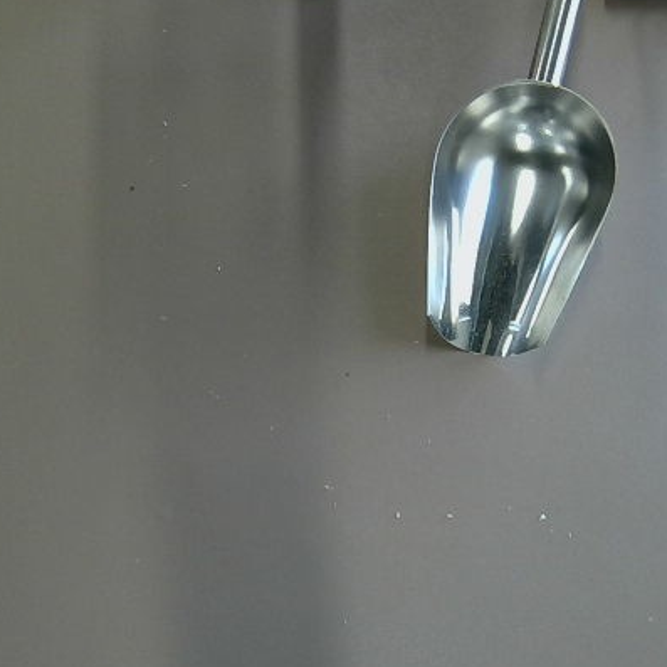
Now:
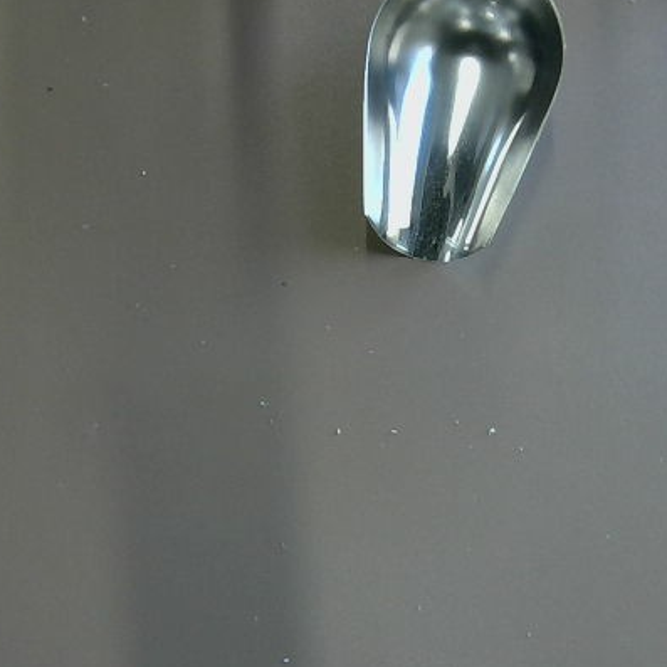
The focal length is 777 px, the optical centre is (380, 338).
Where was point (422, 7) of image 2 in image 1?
[484, 124]
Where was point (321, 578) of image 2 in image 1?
[380, 654]
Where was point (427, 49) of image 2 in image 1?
[487, 161]
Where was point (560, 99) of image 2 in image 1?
[608, 206]
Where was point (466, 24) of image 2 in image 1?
[524, 138]
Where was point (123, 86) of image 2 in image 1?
[201, 186]
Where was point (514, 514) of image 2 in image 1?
[563, 597]
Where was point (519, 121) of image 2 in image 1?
[573, 230]
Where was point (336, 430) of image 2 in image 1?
[396, 514]
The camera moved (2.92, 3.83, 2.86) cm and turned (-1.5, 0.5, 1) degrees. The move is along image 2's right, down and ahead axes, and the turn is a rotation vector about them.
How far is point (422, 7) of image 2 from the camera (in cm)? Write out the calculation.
Match in image 1: (484, 124)
Lens distortion: small
Corrected for the turn = (484, 124) rotated by (1.5, -0.5, -1) degrees = (474, 100)
Disparity in y = 100 - 7 = 93 px
Pixels from centre = 100 - 338 = -238 px
Depth = (focal length × move down - pixels from centre × move ahead) / disparity = (777 × 3.83 - (-238) × 2.86) / 93 = (2975.91 - (-680.68)) / 93 = 3656.59 / 93 = 39.3 cm
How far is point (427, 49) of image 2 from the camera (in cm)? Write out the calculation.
Match in image 1: (487, 161)
Lens distortion: small
Corrected for the turn = (487, 161) rotated by (1.5, -0.5, -1) degrees = (477, 138)
Disparity in y = 138 - 49 = 89 px
Pixels from centre = 138 - 338 = -200 px
Depth = (focal length × move down - pixels from centre × move ahead) / disparity = (777 × 3.83 - (-200) × 2.86) / 89 = (2975.91 - (-572)) / 89 = 3547.91 / 89 = 39.9 cm
